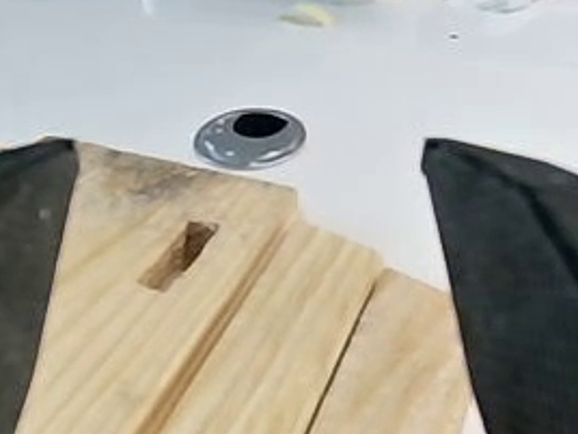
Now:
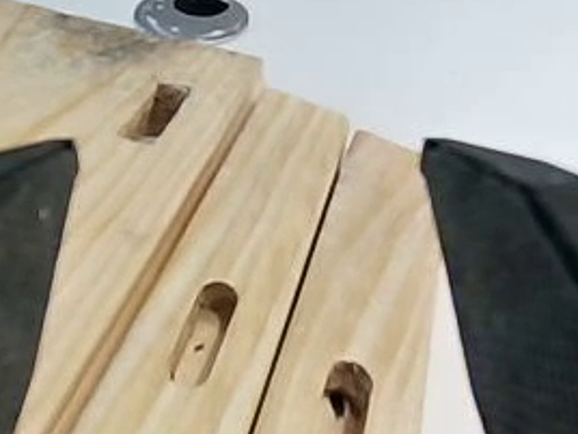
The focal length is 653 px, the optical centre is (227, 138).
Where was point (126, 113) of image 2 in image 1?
[150, 256]
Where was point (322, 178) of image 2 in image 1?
[339, 327]
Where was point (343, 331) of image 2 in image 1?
out of view
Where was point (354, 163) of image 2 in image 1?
[377, 308]
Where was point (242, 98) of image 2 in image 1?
[270, 234]
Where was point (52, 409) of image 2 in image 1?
out of view
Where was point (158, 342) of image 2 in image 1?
out of view
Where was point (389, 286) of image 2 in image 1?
out of view
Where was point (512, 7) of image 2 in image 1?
out of view
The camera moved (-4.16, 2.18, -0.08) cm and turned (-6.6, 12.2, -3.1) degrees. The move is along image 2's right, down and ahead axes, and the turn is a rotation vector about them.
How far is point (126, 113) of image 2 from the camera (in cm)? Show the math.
Match in image 1: (150, 256)
Lens distortion: small
Corrected for the turn = (150, 256) rotated by (6.6, -12.2, 3.1) degrees = (1, 175)
Shift in x = 1 − 126 = -125 px
Pixels from centre = 1 − 227 = -226 px
Depth = (focal length × move right − pixels from centre × move ahead) / shift = (653 × (-4.16) − (-226) × (-0.08)) / (-125) = (-2716.48 − 18.08) / (-125) = -2734.56 / (-125) = 21.9 cm
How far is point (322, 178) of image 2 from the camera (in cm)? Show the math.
Match in image 1: (339, 327)
Lens distortion: small
Corrected for the turn = (339, 327) rotated by (6.6, -12.2, 3.1) degrees = (190, 248)
Shift in x = 190 − 322 = -132 px
Pixels from centre = 190 − 227 = -37 px
Depth = (focal length × move right − pixels from centre × move ahead) / shift = (653 × (-4.16) − (-37) × (-0.08)) / (-132) = (-2716.48 − 2.96) / (-132) = -2719.44 / (-132) = 20.6 cm
